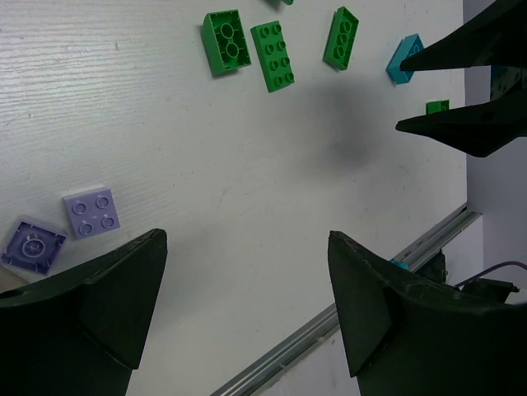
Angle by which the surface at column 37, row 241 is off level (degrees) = 2
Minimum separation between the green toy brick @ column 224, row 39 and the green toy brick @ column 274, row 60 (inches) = 1
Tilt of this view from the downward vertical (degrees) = 38
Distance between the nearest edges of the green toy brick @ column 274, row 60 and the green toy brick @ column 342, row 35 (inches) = 2
